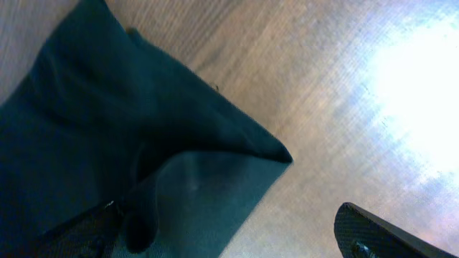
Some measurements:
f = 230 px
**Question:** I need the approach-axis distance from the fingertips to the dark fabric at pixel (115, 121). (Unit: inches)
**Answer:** 4.8 inches

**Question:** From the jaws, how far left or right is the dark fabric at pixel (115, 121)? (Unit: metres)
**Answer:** left 0.102 metres

